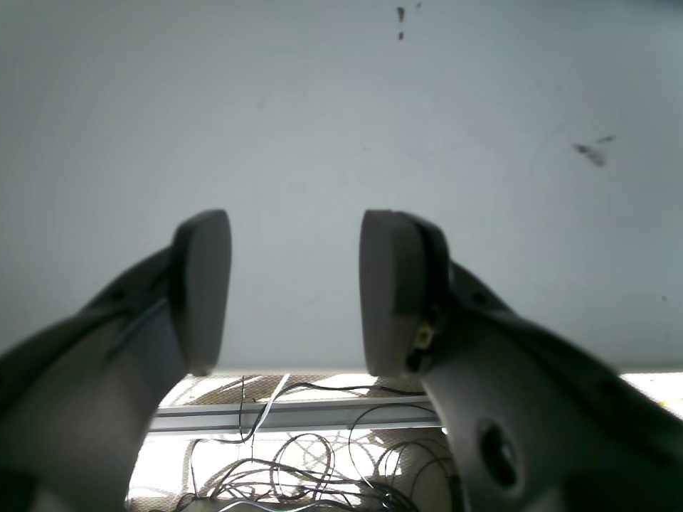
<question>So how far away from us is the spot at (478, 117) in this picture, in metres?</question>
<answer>The spot at (478, 117) sits 0.210 metres from the camera.</answer>
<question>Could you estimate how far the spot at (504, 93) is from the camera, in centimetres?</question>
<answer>Relative to the camera, the spot at (504, 93) sits at a depth of 21.3 centimetres.</answer>
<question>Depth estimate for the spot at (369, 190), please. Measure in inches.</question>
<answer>In camera coordinates, the spot at (369, 190) has a depth of 7.8 inches.</answer>
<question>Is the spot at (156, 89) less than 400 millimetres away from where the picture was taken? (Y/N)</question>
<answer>Y.</answer>
